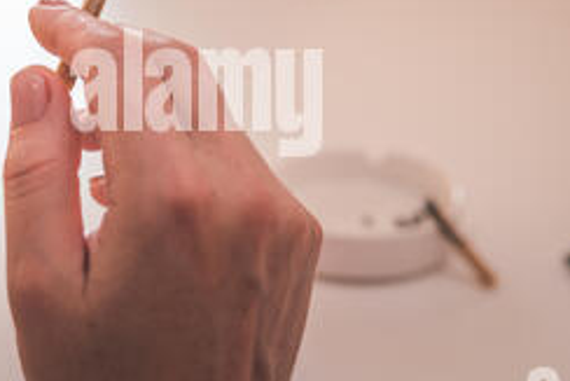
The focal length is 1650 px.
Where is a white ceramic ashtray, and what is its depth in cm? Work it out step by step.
Pixel: (374, 213)
Endpoints: (281, 176), (447, 244)
Apparent size = sqrt((447 - 281)^2 + (244 - 176)^2) = 179 px
True size ≈ 10.0 cm
Distance = focal length * true size / apparent size = 1650 * 10.0 / 179 = 92.2 cm
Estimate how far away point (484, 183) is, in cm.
97.5
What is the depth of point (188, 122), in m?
0.694
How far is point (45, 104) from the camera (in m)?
0.703
